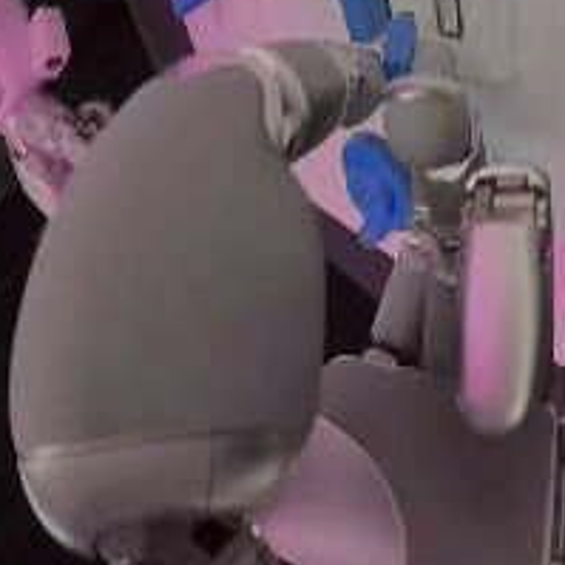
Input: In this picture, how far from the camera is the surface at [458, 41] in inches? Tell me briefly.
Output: The depth is 4.9 inches.
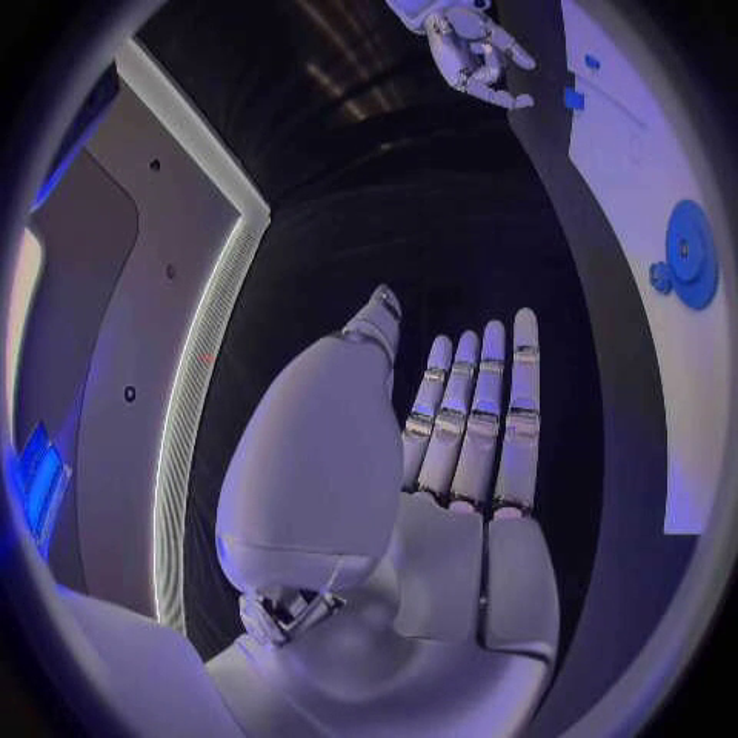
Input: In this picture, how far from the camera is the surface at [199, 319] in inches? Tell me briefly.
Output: The depth is 47.9 inches.
